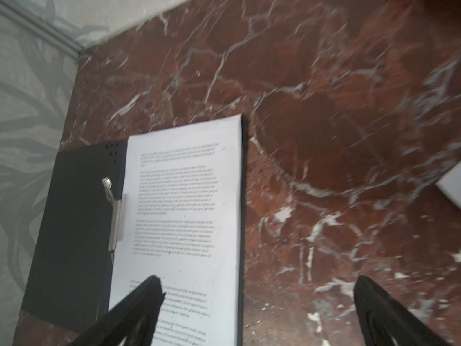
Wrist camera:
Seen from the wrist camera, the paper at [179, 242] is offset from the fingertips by 0.105 meters to the left.
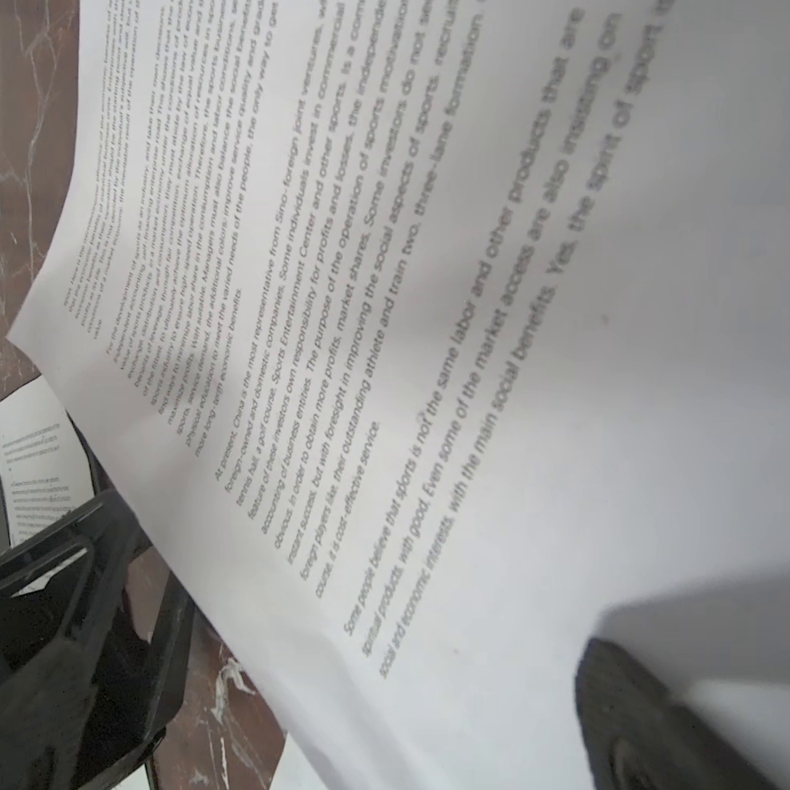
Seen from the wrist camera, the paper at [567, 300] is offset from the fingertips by 0.042 meters to the right.
